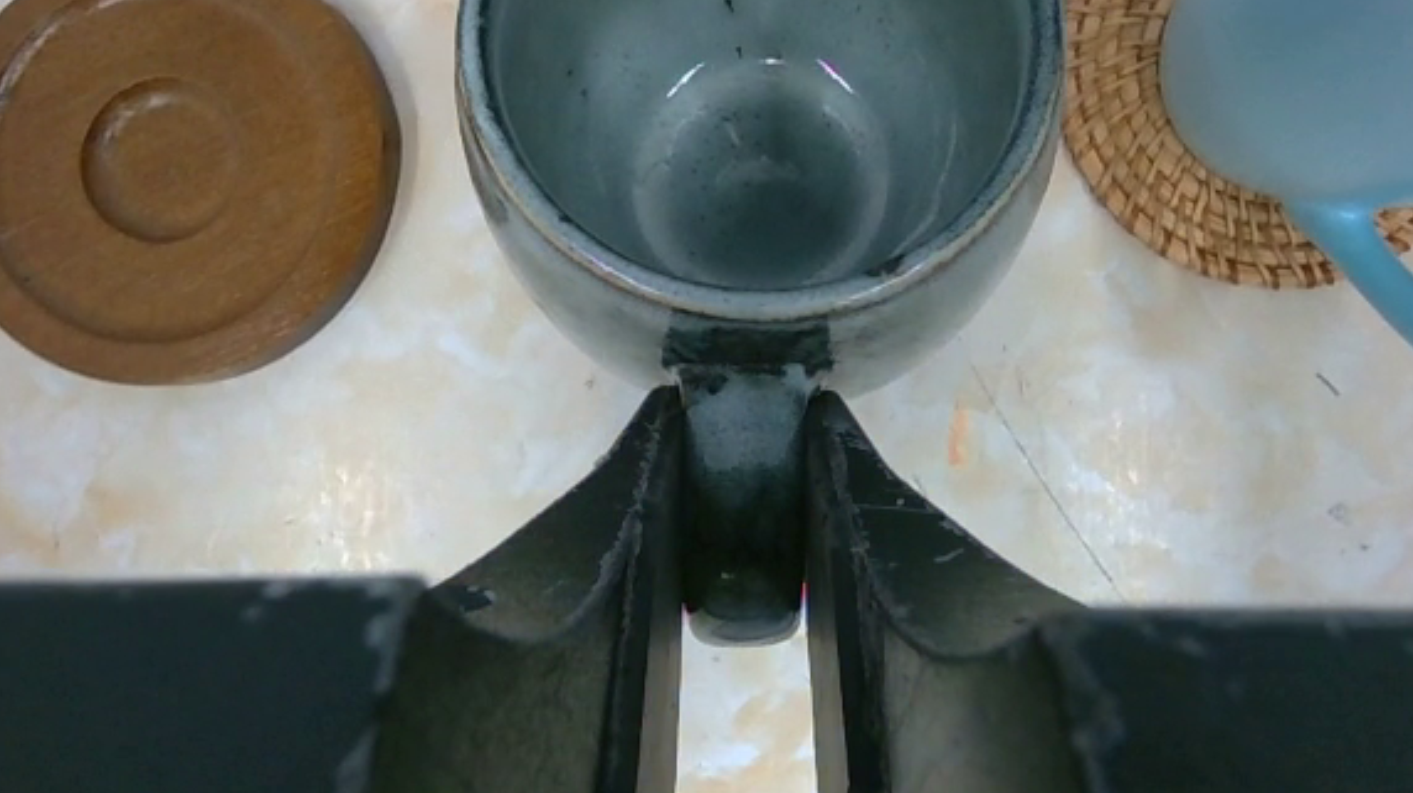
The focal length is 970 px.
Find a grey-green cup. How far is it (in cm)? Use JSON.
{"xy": [762, 20], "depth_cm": 16.5}
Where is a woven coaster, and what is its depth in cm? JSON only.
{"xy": [1216, 228], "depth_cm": 23.2}
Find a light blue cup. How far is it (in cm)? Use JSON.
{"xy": [1342, 38], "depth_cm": 15.1}
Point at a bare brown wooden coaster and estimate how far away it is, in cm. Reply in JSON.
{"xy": [169, 124], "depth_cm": 23.7}
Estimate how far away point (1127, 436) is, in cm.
23.3
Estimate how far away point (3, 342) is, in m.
0.239
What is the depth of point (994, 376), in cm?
23.5
